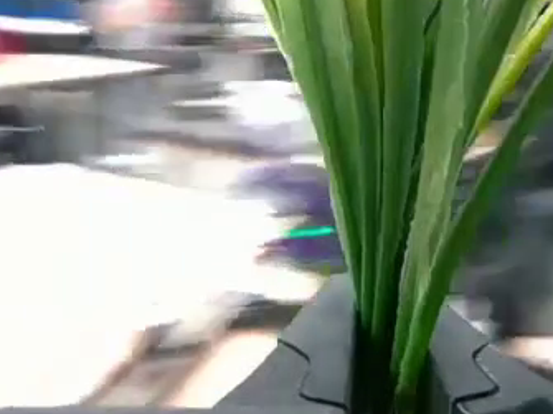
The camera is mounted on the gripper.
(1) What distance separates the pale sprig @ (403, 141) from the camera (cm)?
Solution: Depth: 8.1 cm.
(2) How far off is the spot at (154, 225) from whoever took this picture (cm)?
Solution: Looks like 112.6 cm.
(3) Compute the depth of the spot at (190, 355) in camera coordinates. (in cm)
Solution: Depth: 71.7 cm.
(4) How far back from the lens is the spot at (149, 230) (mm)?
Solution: About 1096 mm from the camera.
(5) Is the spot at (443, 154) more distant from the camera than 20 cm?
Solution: no
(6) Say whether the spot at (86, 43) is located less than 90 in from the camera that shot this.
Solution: no
